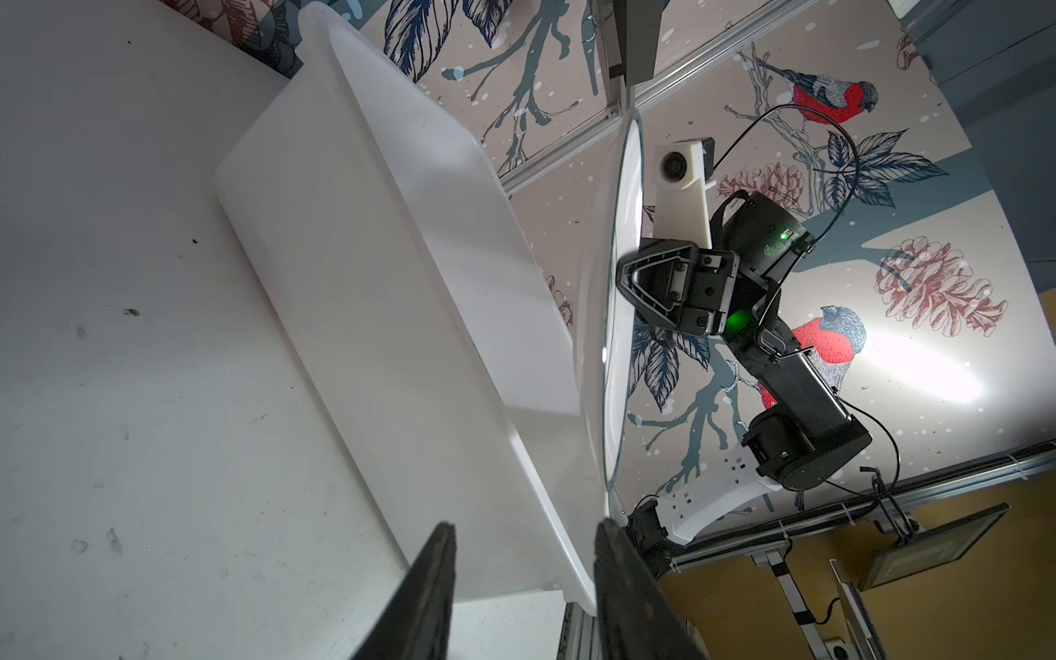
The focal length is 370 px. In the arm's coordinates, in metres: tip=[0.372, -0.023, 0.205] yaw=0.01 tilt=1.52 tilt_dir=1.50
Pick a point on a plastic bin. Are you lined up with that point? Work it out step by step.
Plastic bin: at (354, 297)
Where the gripper would land if lowered straight down: below the picture
Offset right in the picture ~ -0.037 m
Offset up in the picture ~ 0.168 m
Picture right, in the arm's axes = (cos(yaw), sin(yaw)) = (cos(0.01), sin(0.01)) = (1.000, 0.010)
Picture up, in the arm's axes = (-sin(yaw), cos(yaw)) = (-0.010, 1.000)
Move = offset right * picture right + offset up * picture up = -0.037 * (1.000, 0.010) + 0.168 * (-0.010, 1.000) = (-0.039, 0.168) m
New position = tip + move = (0.372, -0.023) + (-0.039, 0.168) = (0.333, 0.145) m
Distance to move = sqrt((-0.039)**2 + 0.168**2) = 0.172 m
Lined up (within 0.02 m)? 0.172 >= 0.02, so no
